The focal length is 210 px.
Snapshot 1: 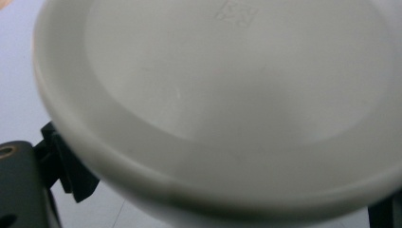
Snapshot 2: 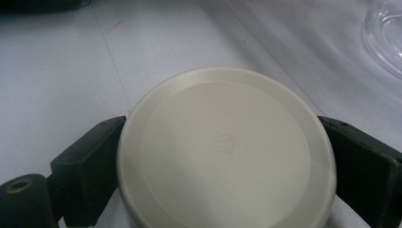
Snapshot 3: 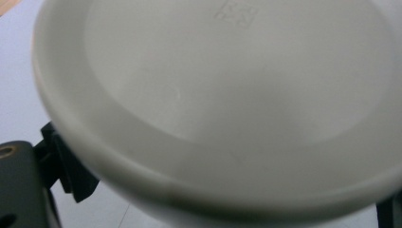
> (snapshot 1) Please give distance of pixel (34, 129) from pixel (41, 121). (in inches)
0.3 inches
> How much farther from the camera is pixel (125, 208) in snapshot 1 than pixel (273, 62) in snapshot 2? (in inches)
1.9 inches
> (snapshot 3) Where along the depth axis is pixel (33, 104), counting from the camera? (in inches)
8.9 inches
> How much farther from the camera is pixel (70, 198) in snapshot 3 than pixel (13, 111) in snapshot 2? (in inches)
2.7 inches
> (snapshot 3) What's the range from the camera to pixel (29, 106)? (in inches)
8.9 inches
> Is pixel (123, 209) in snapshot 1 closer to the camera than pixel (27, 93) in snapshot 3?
Yes
